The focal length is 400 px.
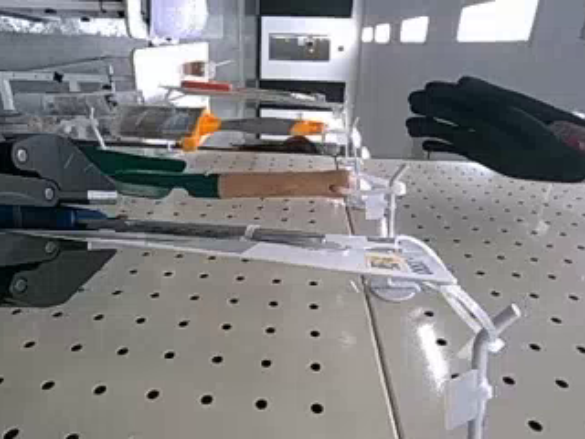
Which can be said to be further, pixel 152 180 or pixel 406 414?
pixel 152 180

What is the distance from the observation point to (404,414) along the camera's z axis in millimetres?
207

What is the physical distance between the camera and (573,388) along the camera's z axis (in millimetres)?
228

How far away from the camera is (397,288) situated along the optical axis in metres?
0.307

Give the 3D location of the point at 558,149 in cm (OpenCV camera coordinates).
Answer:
(25.5, -6.8, 39.0)

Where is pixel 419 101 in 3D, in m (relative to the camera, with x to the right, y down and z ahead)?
(0.132, -0.124, 0.421)

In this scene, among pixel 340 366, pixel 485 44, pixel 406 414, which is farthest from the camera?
pixel 485 44

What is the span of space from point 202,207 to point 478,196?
0.341 m

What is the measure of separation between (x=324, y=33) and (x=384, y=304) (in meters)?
3.678

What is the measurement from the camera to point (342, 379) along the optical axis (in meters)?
0.226

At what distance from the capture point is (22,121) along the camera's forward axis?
0.416 metres

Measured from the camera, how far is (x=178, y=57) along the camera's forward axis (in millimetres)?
1993

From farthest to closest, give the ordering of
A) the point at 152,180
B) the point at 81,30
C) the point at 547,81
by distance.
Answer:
1. the point at 547,81
2. the point at 81,30
3. the point at 152,180

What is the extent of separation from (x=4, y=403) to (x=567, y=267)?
418mm

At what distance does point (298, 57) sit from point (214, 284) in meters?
3.698

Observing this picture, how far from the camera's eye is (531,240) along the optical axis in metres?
0.398

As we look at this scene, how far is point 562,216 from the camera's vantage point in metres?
0.459

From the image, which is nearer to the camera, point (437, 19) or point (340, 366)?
point (340, 366)

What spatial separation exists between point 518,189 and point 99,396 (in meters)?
0.546

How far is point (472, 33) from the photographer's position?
264.9 cm

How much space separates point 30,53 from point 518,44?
265.5 centimetres

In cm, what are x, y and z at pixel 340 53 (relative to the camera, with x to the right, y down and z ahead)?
(43.4, -150.5, 361.3)
